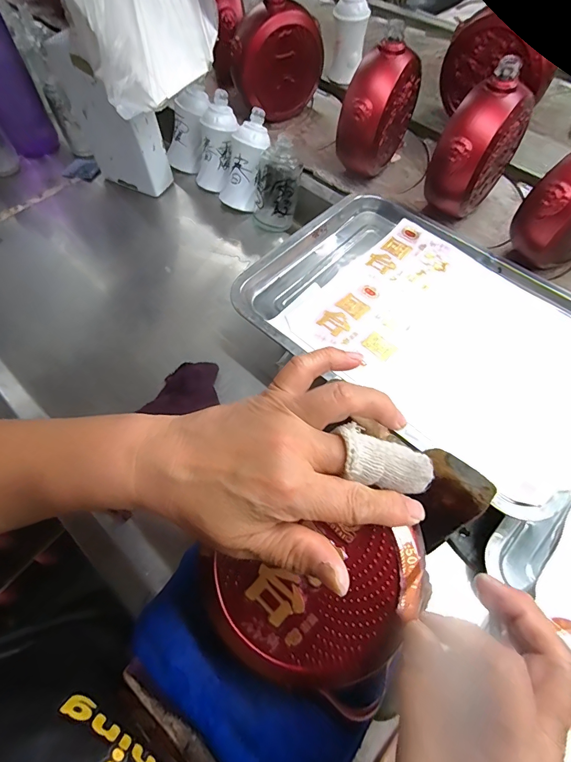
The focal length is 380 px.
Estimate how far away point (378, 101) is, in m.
0.47
